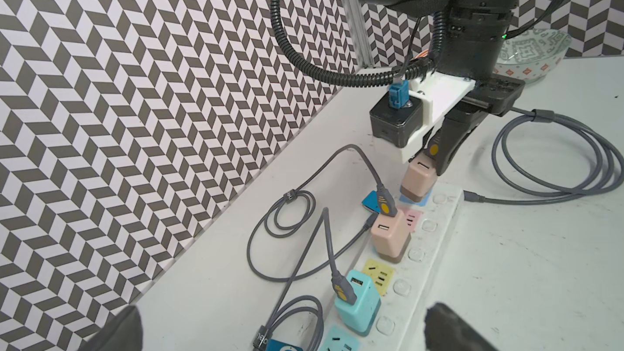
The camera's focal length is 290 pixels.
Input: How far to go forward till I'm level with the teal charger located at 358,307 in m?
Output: approximately 0.127 meters
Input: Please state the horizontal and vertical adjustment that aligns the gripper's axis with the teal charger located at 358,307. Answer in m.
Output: 0.085 meters to the right, 0.172 meters down
